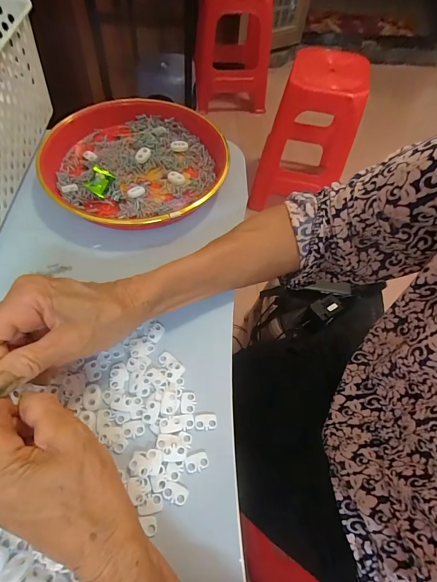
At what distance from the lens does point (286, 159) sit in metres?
1.760

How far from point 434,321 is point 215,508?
21.6 centimetres

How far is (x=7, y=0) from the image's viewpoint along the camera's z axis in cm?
38.8

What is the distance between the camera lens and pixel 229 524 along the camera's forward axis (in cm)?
20.0

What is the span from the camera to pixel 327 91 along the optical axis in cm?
118.6

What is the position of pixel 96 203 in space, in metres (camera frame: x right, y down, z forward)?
(-0.145, -0.099, 0.369)

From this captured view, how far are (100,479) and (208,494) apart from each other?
0.094 m

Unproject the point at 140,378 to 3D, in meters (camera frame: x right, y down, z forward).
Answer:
(-0.069, 0.077, 0.255)

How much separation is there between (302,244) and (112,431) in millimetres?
239

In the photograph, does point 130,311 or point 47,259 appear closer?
point 130,311

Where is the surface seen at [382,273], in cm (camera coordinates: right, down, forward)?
(16.5, -1.4, 33.2)

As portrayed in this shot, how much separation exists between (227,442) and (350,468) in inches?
6.35

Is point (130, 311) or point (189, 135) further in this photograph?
point (189, 135)

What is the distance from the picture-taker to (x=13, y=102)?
14.20 inches

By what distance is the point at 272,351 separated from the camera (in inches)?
17.65

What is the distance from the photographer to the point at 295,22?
91.99 inches

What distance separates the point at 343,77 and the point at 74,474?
56.00 inches

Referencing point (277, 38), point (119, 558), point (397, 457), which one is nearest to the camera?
point (119, 558)

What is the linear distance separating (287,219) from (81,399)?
24.7 centimetres

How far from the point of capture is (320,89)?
1179mm

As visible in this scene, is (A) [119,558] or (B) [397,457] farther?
(B) [397,457]

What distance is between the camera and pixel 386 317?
32.4cm

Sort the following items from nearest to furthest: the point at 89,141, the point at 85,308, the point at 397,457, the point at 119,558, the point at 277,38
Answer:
the point at 119,558 → the point at 85,308 → the point at 397,457 → the point at 89,141 → the point at 277,38
